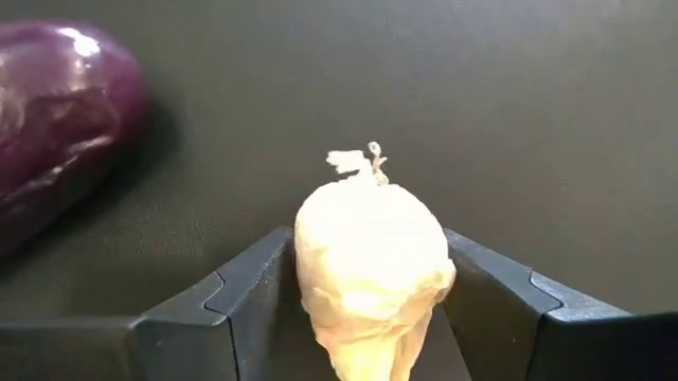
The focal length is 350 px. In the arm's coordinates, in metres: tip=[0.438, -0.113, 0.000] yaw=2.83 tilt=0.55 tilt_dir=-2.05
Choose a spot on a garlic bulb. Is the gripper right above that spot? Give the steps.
Garlic bulb: pixel (370, 269)
Where the gripper would land: (372, 250)
Gap right in the image ≈ -0.005 m
Gap up in the image ≈ -0.005 m
Image right, in the arm's axes = (cos(yaw), sin(yaw)) = (cos(2.83), sin(2.83)) = (-0.952, 0.307)
Image up, in the arm's axes = (-sin(yaw), cos(yaw)) = (-0.307, -0.952)
Move = gap right × image right + gap up × image up = -0.005 × (-0.952, 0.307) + (-0.005) × (-0.307, -0.952) = (0.006, 0.003) m
Goal = tip + move = (0.438, -0.113) + (0.006, 0.003) = (0.444, -0.110) m
Length of the move = √(0.006² + 0.003²) = 0.007 m
Lined up (within 0.02 m)? 0.007 < 0.02, so yes
